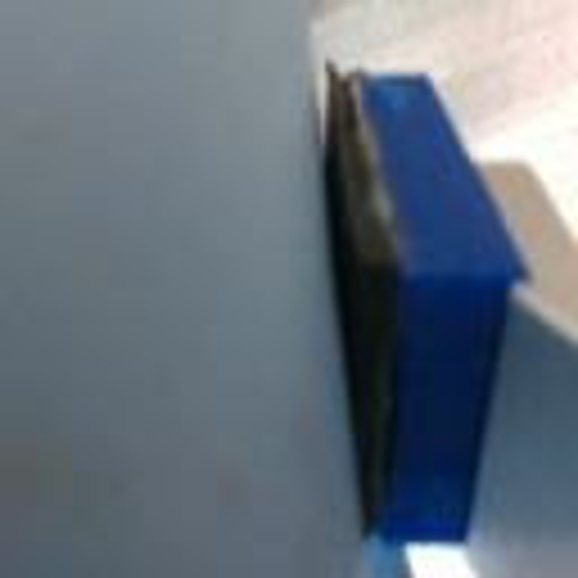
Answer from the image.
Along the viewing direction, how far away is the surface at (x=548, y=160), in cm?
14.0 cm.

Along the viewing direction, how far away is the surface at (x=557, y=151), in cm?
14.0 cm.

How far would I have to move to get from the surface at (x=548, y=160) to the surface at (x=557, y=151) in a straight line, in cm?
0.3 cm.

